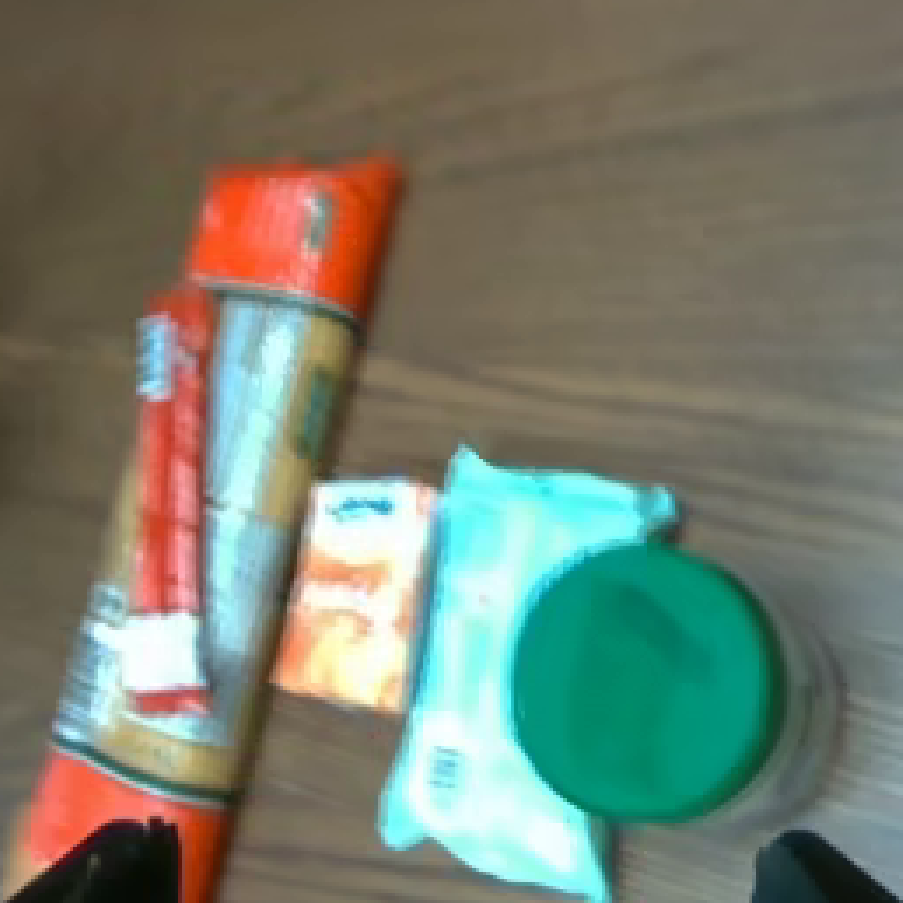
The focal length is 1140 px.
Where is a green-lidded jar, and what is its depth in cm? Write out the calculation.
Position in the image: (677, 705)
Opposite edges: (675, 551), (675, 820)
Size in the image = 820 − 551 = 269 px
Real size ≈ 6.1 cm
Distance = focal length × real size / size in the image = 1140 × 6.1 / 269 = 25.9 cm
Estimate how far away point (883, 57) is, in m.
0.364
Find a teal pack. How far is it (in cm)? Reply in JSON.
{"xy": [530, 519], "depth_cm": 35.3}
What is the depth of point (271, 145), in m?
0.492
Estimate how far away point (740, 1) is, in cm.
39.6
